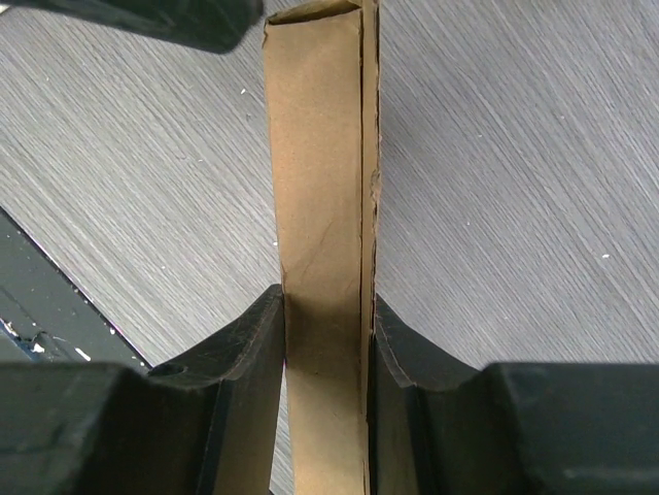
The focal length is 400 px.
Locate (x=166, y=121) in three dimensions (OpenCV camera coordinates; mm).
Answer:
(-101, -77, 246)

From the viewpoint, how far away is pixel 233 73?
0.782ft

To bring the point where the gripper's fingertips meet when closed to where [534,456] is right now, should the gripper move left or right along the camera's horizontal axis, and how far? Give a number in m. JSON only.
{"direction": "right", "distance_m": 0.018}

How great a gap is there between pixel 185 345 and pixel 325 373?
18.5 centimetres

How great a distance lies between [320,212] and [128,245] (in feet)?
0.652

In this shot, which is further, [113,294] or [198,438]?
[113,294]

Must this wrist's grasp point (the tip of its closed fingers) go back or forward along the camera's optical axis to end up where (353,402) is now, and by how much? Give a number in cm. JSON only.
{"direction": "back", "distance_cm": 2.4}

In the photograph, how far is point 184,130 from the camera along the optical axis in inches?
9.72

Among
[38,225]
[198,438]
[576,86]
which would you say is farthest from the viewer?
[38,225]

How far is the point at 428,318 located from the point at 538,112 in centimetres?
14.3

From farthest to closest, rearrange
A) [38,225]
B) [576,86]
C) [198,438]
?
[38,225] → [576,86] → [198,438]

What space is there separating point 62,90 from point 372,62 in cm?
23.0

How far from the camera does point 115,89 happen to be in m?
0.243

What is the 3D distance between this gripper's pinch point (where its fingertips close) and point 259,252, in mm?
122

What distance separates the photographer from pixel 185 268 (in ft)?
0.876

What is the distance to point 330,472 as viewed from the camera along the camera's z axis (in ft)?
0.442

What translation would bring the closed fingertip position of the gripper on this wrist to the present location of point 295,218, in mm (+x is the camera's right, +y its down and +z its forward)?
(-8, -26, -31)

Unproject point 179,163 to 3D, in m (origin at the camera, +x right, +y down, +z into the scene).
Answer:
(-0.095, -0.052, 0.251)

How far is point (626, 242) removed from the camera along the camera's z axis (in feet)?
0.827

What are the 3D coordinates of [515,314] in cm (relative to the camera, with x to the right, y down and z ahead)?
(12.2, 4.4, 26.5)

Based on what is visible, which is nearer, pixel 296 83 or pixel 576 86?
pixel 296 83

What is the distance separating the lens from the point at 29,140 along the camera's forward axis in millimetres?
252

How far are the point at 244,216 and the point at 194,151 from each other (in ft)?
0.165

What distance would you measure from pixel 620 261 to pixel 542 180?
7.5 cm

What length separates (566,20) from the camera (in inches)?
8.86

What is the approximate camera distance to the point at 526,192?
0.811 feet

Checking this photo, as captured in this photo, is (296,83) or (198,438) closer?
(198,438)
